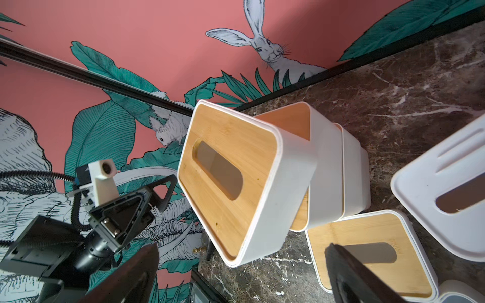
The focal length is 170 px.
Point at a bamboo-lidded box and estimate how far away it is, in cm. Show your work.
Position in the image: (246, 165)
Opposite edges: (215, 245), (261, 121)
Size in pixels = √((261 − 215)² + (245 − 121)²) = 132 px
Actual size ≈ 11.8 cm
Distance from the camera = focal length × actual size ÷ size in pixels = 170 × 11.8 ÷ 132 = 15.2 cm
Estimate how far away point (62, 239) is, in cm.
26.1
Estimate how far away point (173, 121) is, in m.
0.82
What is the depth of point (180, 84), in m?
0.65
